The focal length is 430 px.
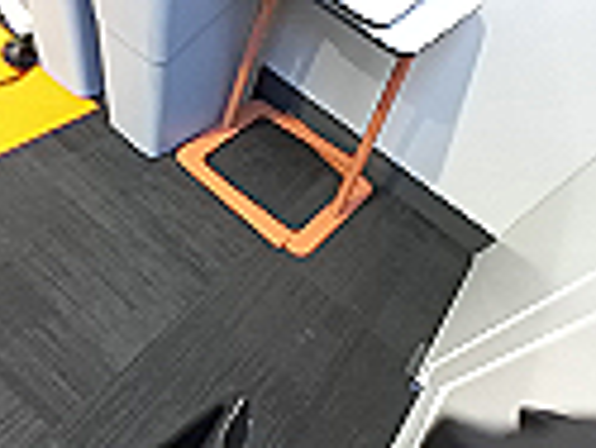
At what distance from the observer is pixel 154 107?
106.4 cm

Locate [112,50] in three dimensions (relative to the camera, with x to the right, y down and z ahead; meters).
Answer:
(-0.440, -0.412, 1.021)

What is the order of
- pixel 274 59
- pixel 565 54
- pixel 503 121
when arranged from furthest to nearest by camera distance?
pixel 274 59, pixel 503 121, pixel 565 54

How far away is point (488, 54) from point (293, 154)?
62.1 centimetres

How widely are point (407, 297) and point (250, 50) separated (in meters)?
0.80

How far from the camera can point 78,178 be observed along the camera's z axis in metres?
1.10

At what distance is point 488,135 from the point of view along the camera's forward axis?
1162 millimetres

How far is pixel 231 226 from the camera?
3.828 feet

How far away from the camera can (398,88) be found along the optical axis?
3.122ft

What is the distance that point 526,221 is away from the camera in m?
1.18

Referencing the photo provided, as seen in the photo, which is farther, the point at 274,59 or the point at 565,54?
the point at 274,59

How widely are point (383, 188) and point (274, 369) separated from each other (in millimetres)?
739

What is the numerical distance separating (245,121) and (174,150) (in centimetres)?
27.0

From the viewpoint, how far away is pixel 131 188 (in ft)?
3.72

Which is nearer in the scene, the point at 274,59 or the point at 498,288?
the point at 498,288

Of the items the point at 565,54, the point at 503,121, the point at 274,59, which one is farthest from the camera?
the point at 274,59

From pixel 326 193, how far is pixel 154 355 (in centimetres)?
70.1

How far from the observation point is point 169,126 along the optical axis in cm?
115.0

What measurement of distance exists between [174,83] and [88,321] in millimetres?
581

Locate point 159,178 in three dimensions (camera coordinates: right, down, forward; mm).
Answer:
(-381, -124, 1182)

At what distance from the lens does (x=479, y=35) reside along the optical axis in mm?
1040

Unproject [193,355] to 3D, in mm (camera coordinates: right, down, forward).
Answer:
(-231, 290, 935)

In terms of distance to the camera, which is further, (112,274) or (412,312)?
(412,312)
